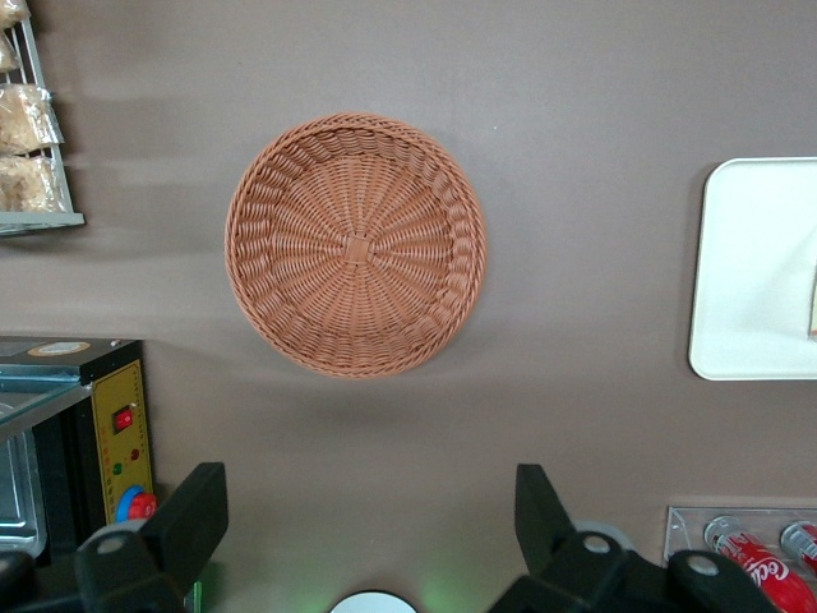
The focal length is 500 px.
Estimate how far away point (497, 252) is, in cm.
59.7
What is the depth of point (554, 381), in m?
0.63
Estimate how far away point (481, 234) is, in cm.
53.8
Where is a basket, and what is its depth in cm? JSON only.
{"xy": [355, 245], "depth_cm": 58.7}
